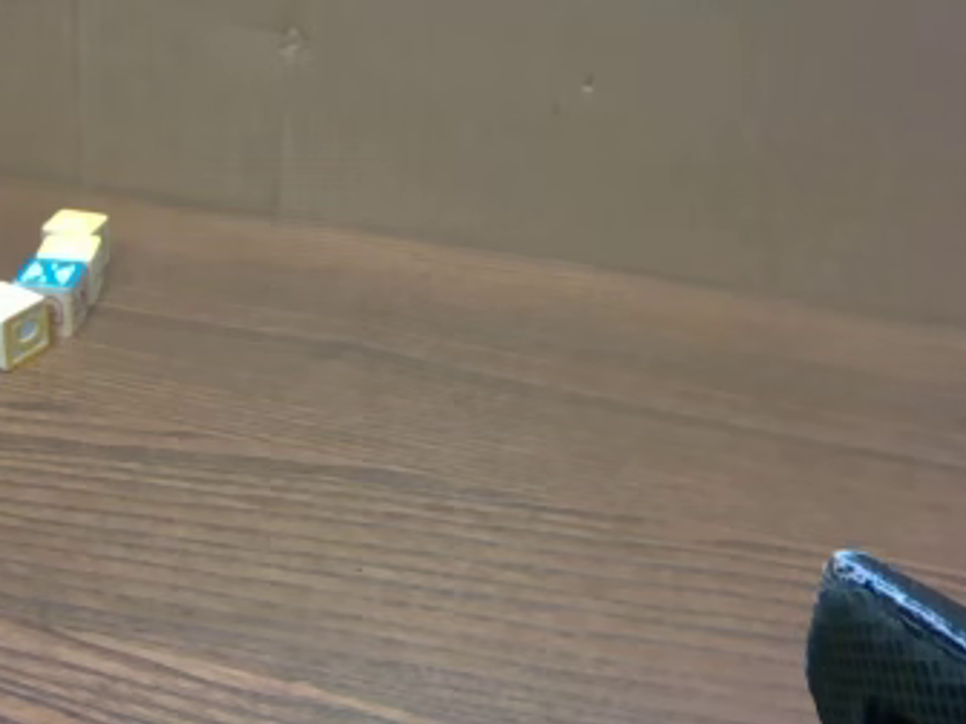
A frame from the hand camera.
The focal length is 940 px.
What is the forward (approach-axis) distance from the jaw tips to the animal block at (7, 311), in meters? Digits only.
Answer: 0.324
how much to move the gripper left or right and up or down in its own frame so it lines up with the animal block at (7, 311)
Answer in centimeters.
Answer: left 16.9, down 13.7
